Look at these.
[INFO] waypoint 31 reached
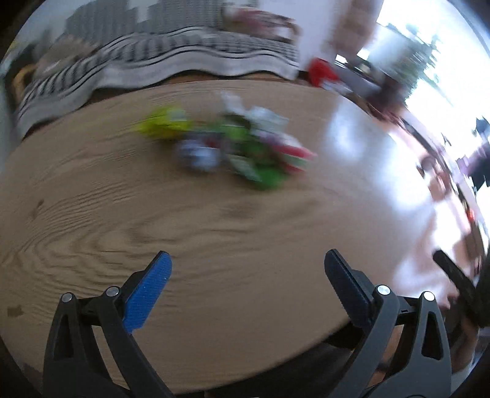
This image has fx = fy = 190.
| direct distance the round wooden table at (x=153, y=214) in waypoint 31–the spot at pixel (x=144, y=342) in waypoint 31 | 13.4 centimeters |
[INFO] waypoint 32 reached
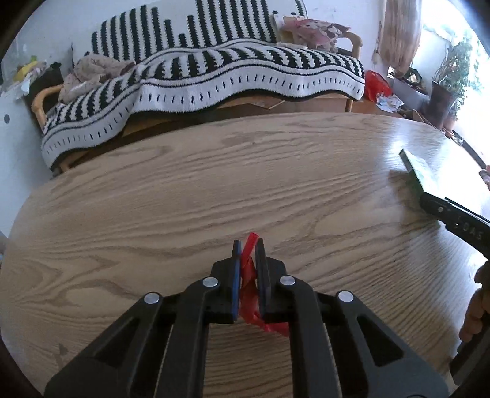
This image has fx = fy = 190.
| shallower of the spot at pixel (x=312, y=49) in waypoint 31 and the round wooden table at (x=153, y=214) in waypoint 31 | The round wooden table at (x=153, y=214) in waypoint 31 |
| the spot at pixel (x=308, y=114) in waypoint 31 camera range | 37.5 centimeters |
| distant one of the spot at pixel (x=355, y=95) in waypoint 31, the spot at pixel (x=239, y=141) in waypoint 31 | The spot at pixel (x=355, y=95) in waypoint 31 |
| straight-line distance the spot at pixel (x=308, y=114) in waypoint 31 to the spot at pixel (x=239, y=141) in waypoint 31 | 23.5 centimeters |
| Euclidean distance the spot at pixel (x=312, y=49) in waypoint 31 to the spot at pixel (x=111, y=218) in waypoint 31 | 244.5 centimeters |
